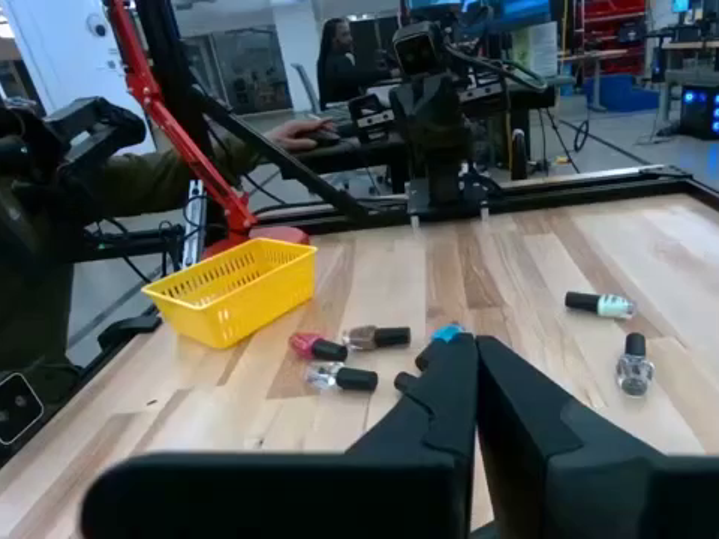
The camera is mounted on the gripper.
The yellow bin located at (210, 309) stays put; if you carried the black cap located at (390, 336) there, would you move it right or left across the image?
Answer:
Left.
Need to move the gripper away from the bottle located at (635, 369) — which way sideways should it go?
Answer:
Left.
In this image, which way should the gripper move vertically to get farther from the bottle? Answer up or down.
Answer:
Up.
